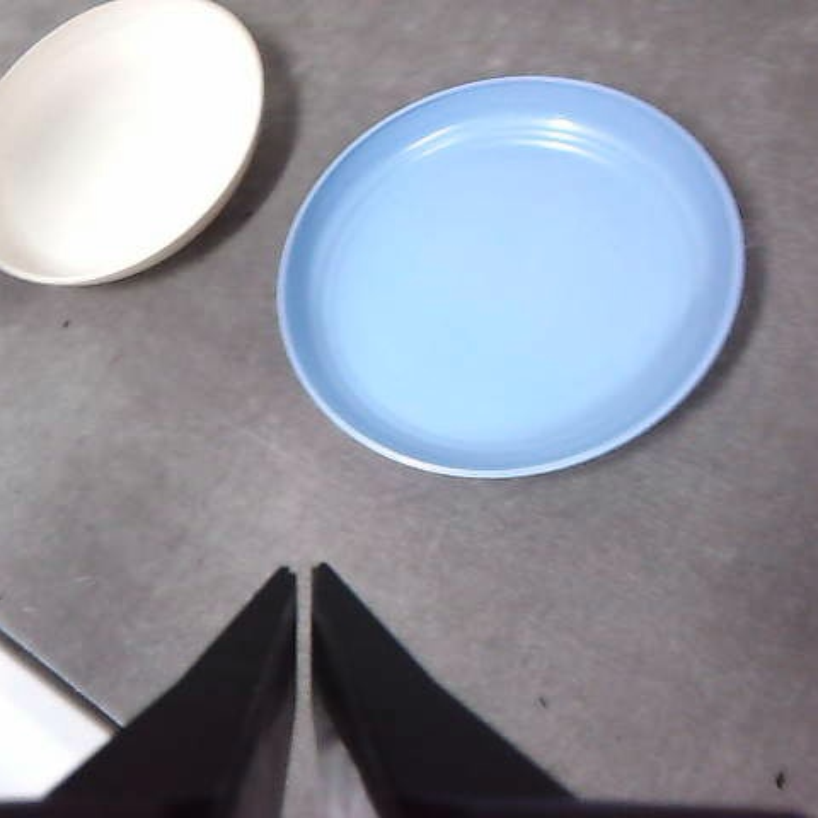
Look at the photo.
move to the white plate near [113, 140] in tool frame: 0.114 metres left; 0.053 metres up; 0.395 metres forward
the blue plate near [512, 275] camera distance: 0.363 metres
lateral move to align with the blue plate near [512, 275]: 0.100 metres right
